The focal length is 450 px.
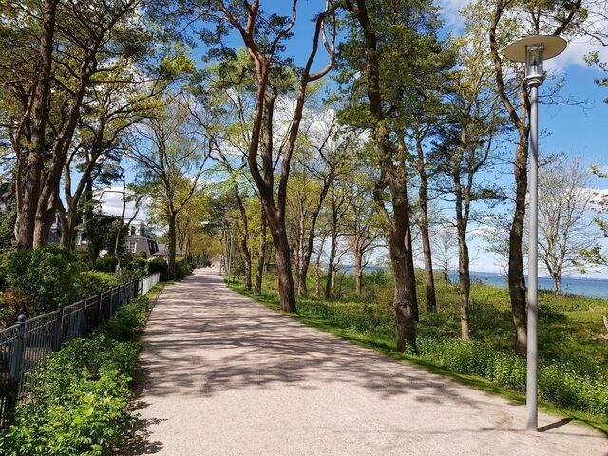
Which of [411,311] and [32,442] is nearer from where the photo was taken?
[32,442]

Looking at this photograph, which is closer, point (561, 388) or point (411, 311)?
point (561, 388)

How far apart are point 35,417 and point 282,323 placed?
9958 millimetres

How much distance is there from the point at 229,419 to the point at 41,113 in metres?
10.3

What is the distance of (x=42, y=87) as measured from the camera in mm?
11844

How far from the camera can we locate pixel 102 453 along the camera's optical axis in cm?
406

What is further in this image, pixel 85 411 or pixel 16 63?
pixel 16 63

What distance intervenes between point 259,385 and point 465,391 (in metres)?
3.10

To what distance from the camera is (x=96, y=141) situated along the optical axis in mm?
19484

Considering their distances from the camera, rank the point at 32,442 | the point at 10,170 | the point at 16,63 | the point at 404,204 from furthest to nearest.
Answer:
the point at 10,170 > the point at 16,63 > the point at 404,204 > the point at 32,442

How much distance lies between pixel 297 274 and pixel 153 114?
62.4 feet

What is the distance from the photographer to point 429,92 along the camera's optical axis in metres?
14.1

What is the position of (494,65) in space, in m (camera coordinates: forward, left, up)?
(14.12, -5.96, 5.09)

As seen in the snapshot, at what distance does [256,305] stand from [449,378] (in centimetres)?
1314

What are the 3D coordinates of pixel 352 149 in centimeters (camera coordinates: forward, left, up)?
(1759, -191, 305)

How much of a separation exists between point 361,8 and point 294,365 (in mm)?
8399

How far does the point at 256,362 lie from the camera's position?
324 inches

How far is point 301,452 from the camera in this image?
4367 millimetres

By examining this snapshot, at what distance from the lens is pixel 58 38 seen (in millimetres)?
15828

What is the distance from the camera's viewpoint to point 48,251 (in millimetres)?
9727

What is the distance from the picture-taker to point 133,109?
60.5ft

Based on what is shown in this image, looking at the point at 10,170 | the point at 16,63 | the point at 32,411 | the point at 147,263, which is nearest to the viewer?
the point at 32,411

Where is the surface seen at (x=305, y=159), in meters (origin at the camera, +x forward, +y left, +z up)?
(28.75, -0.09, 4.39)
